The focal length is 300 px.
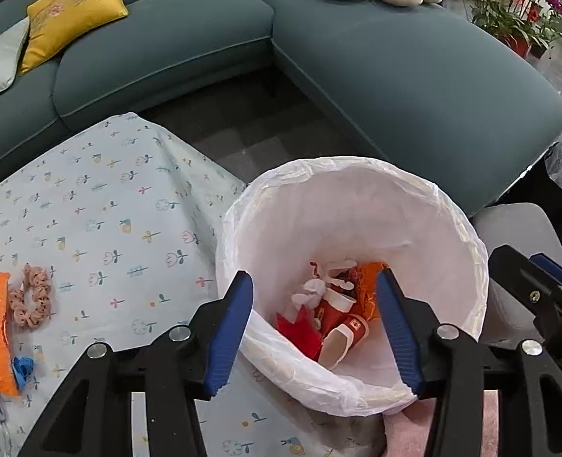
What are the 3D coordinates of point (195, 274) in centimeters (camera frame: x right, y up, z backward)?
(-8.2, -4.5, -27.6)

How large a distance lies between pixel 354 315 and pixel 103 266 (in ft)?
1.08

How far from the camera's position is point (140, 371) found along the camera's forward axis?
2.89 inches

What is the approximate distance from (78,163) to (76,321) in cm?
22.7

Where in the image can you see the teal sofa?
(384, 77)

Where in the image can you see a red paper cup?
[343,336]

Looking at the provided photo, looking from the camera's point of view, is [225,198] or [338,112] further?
[338,112]

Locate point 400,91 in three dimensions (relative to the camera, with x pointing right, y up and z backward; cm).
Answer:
(22.5, 25.9, -49.0)

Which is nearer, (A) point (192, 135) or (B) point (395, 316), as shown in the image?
(B) point (395, 316)

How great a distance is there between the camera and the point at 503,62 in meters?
0.56

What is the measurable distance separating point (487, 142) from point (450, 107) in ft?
0.33

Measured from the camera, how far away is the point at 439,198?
0.29 m

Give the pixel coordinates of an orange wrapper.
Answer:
[367,285]

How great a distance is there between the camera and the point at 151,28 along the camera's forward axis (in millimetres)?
641

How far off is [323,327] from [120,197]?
31.7cm

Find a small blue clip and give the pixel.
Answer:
[23, 368]

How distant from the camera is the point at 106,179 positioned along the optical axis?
335 millimetres

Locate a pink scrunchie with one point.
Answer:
(32, 297)

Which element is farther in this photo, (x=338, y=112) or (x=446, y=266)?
(x=338, y=112)

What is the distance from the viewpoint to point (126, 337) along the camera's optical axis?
244 millimetres

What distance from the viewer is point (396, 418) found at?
0.24 m

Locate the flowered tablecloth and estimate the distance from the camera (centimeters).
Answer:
(119, 213), 31.0 centimeters

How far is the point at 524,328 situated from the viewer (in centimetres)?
38.3
